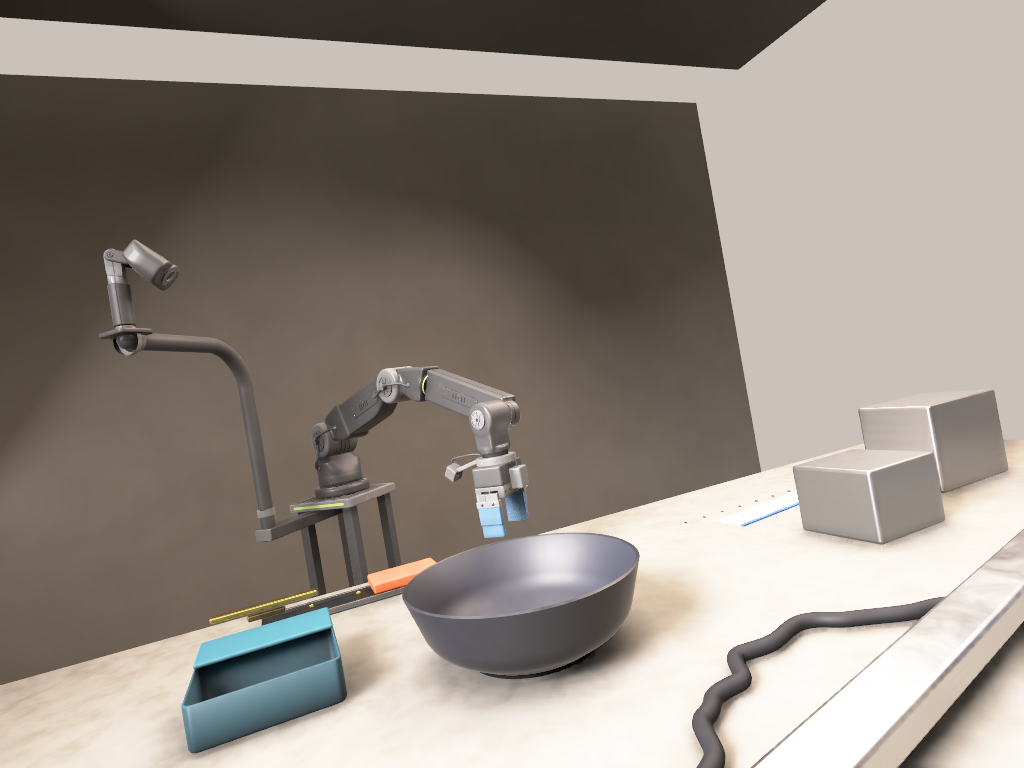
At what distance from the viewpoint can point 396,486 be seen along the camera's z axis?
2540 millimetres

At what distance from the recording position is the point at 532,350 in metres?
2.834

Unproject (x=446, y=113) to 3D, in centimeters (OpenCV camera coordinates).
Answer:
(-31.2, -128.9, 275.9)

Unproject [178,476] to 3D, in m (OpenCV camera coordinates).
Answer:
(-1.286, 0.357, 2.233)

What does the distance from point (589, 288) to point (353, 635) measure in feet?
7.836

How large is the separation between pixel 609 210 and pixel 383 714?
2837 millimetres

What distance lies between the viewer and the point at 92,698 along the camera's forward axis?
2.551 feet

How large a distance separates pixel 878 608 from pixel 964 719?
0.573 feet

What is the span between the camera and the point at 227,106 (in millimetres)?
2398

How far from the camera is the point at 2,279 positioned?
207.5cm

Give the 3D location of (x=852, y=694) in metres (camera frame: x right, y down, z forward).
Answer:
(0.254, 0.232, 0.432)

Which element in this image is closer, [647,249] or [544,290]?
[544,290]

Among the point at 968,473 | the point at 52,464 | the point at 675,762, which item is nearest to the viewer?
the point at 675,762

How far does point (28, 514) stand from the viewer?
80.79 inches

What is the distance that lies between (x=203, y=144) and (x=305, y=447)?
1.300m

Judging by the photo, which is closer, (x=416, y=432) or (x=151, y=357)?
(x=151, y=357)

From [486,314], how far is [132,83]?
1.683 meters

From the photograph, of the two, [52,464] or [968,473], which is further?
[52,464]

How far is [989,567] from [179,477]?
2420 millimetres

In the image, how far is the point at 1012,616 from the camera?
526 millimetres

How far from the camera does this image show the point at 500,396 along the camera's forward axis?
103.5 cm

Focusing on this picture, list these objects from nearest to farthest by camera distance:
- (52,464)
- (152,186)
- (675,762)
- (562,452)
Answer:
1. (675,762)
2. (52,464)
3. (152,186)
4. (562,452)

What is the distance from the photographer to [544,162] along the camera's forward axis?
2.938m
